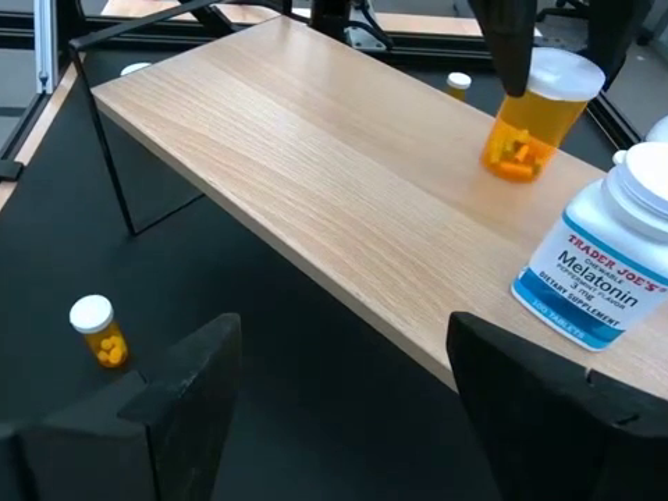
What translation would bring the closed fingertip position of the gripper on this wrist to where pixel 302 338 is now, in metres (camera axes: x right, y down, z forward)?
(-0.028, 0.052, 0.254)

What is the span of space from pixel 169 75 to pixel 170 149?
0.287 feet

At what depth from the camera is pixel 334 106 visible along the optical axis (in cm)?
32.2

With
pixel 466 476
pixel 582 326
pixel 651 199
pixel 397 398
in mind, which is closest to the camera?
pixel 651 199

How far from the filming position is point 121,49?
61.5 cm

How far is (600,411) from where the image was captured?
0.208 ft

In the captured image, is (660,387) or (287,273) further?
(287,273)

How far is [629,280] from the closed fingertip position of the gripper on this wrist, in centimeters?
13.2

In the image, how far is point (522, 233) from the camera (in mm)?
260

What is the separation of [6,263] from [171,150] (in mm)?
224

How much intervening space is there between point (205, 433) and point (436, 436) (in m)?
0.284

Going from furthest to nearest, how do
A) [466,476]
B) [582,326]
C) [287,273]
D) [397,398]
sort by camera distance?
[287,273] → [397,398] → [466,476] → [582,326]

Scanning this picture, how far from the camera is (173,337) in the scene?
0.348 meters

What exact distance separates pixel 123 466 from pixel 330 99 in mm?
309

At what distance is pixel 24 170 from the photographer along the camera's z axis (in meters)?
0.446

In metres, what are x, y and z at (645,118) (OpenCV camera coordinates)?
(1.486, -0.631, 2.274)

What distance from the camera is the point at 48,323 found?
13.39 inches

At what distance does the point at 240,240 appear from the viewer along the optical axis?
423 mm

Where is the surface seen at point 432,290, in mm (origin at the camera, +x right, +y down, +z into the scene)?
(48, 20, 226)

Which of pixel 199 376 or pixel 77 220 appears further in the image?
pixel 77 220

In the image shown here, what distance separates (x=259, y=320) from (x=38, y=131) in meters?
0.359

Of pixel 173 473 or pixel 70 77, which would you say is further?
pixel 70 77

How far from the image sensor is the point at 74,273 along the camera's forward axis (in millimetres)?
374

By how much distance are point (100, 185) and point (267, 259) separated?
0.196 m

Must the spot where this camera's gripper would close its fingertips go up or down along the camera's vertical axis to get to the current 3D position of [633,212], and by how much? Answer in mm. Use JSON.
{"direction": "up", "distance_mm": 33}

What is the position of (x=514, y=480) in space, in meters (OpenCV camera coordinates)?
(0.032, 0.041, 0.082)

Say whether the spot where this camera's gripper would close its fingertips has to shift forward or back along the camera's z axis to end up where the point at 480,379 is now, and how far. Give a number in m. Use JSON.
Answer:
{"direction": "back", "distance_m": 0.017}
